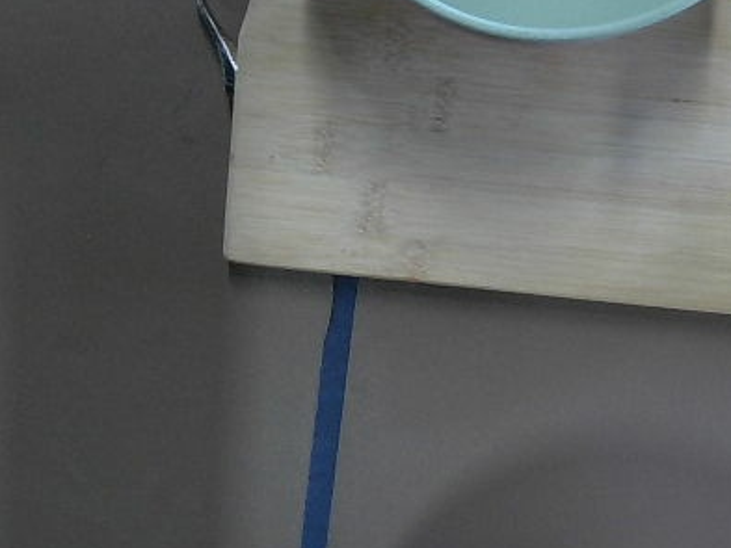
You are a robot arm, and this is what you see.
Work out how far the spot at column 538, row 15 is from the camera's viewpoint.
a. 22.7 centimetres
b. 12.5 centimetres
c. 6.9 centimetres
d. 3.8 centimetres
a

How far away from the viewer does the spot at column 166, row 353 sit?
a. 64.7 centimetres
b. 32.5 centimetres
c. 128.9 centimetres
b

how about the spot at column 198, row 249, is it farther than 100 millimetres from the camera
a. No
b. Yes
b

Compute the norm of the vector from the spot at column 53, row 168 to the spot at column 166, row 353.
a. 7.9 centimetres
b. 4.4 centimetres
a

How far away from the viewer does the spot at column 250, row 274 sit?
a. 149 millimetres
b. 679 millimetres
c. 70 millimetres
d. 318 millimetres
d

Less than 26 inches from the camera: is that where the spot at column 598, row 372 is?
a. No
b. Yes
b

